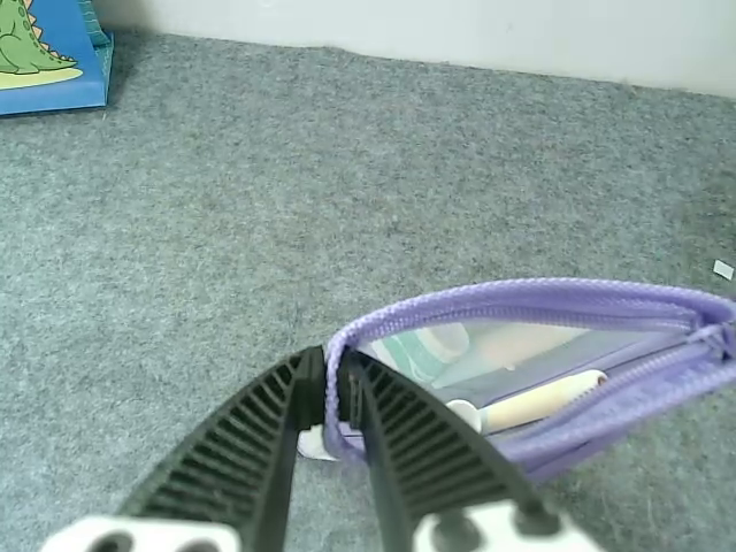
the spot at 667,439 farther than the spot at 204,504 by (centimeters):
23.3
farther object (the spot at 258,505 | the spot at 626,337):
spot at 626,337
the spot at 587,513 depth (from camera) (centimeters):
29.7
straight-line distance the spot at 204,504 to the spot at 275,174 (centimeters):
34.1
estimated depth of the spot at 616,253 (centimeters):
37.7
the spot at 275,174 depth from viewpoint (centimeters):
40.1
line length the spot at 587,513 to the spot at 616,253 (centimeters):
17.9
